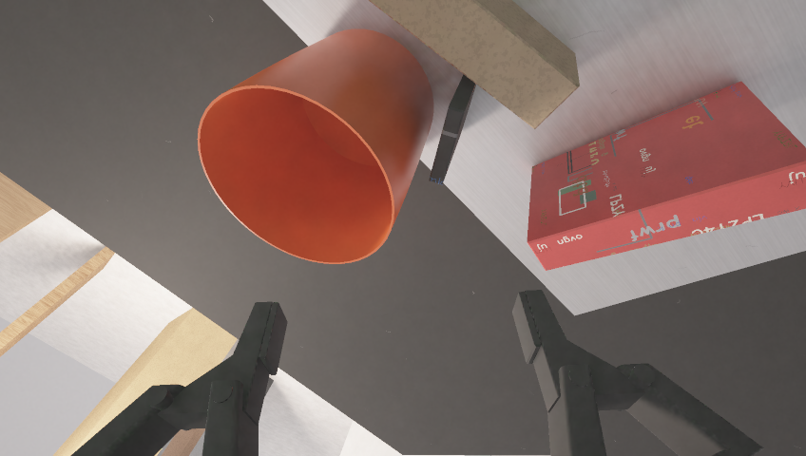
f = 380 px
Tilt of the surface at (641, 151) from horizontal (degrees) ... 90°
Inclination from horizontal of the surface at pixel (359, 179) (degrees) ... 86°
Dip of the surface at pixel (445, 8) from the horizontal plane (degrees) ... 0°
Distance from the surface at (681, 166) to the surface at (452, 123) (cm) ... 10 cm
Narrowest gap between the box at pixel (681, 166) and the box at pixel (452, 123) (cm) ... 5 cm
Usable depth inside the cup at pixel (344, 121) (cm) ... 9 cm
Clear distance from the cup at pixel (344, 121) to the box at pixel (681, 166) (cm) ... 6 cm
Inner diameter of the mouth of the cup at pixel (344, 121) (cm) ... 9 cm
